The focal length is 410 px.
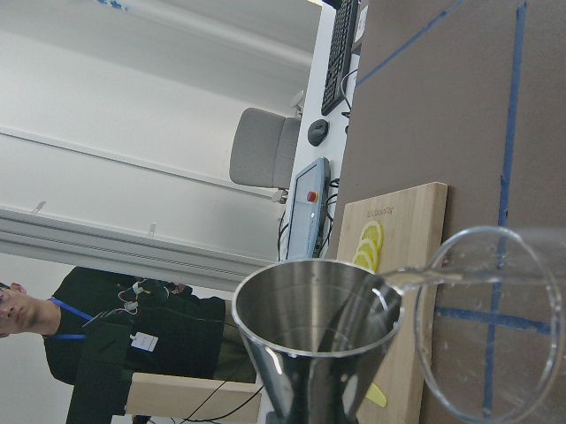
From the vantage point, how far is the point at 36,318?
1565 millimetres

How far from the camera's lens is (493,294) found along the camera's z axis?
373mm

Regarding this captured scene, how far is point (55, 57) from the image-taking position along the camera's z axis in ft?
7.751

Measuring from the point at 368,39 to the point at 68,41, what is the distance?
7.343 feet

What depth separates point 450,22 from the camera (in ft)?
1.736

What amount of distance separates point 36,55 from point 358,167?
239.1 cm

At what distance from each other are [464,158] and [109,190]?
89.90 inches

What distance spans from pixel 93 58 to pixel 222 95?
776mm

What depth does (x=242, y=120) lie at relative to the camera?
222.2 centimetres

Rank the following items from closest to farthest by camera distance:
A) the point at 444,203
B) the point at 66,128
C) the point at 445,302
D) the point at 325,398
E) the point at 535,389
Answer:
1. the point at 325,398
2. the point at 535,389
3. the point at 445,302
4. the point at 444,203
5. the point at 66,128

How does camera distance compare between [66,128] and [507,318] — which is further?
[66,128]

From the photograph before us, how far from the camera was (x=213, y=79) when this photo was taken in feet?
8.564

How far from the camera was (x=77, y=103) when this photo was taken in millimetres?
2375

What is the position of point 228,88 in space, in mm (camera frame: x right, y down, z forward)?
(-351, -805, 2634)

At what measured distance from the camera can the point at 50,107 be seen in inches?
91.92

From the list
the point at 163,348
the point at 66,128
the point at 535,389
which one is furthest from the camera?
the point at 66,128

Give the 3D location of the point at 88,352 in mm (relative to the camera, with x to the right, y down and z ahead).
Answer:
(-541, 386, 1143)

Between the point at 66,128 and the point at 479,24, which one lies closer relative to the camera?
the point at 479,24

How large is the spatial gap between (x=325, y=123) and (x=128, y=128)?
1648 mm

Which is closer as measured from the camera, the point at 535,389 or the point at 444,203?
the point at 535,389

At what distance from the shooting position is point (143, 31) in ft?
8.204

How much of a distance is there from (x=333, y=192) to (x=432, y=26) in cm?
51.7

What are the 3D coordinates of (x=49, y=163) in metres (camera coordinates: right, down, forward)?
(-1.313, -0.284, 2.310)
